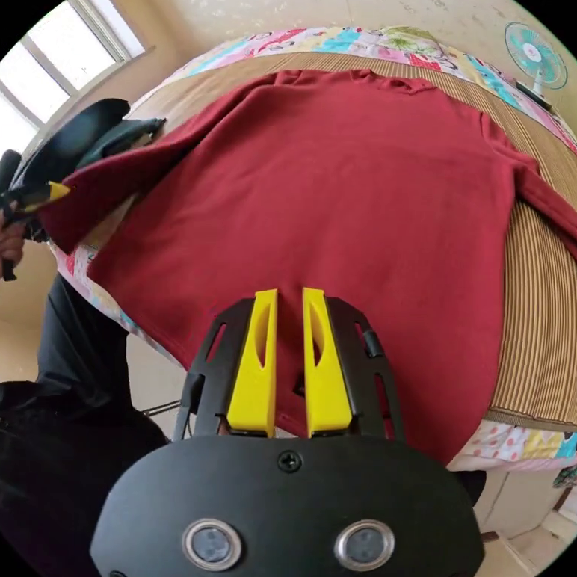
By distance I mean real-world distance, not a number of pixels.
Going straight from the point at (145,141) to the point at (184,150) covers 31.2 cm.
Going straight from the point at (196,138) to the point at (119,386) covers 56.7 cm.
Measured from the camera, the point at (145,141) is 43.4 cm away.
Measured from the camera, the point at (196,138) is 30.0 cm away.
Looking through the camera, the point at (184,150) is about 30.2 cm away.
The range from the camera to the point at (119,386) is 38.5 cm.
